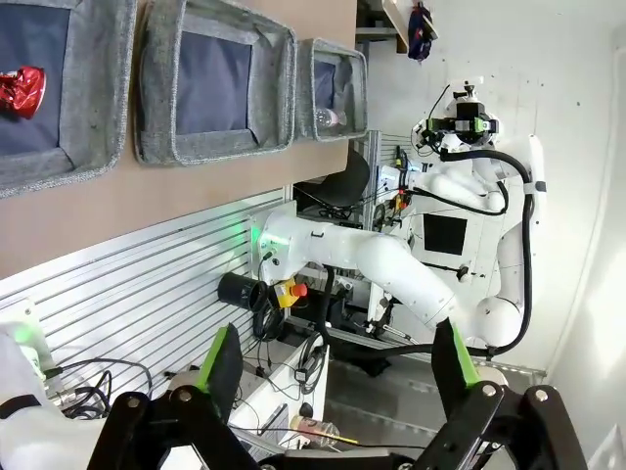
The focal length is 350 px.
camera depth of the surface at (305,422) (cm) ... 119.1
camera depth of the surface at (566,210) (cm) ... 280.8
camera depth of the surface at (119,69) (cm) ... 28.6
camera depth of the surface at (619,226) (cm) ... 222.5
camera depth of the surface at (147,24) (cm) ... 34.7
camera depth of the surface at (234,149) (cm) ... 57.7
